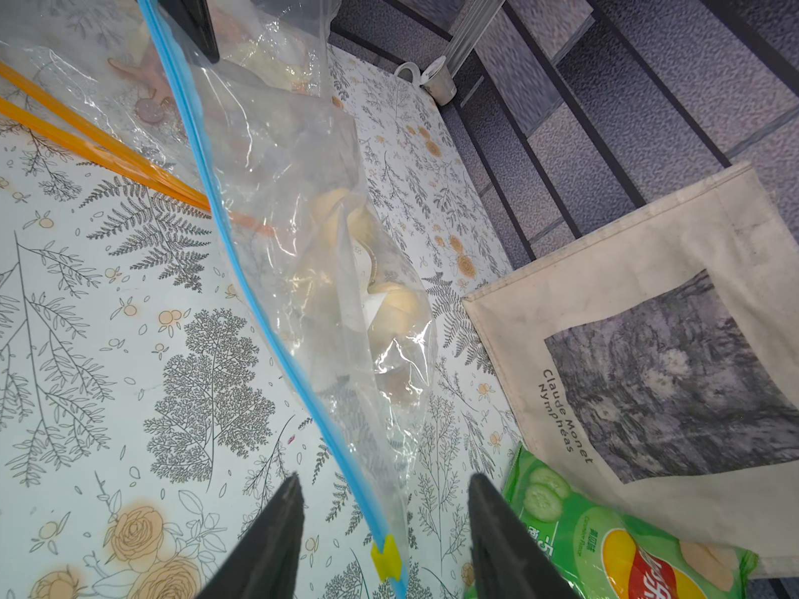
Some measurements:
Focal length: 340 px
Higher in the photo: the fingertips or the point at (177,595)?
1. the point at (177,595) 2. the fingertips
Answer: 2
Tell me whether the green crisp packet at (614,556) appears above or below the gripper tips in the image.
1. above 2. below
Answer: 2
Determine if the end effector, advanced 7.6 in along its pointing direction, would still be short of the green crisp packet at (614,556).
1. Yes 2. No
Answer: 2
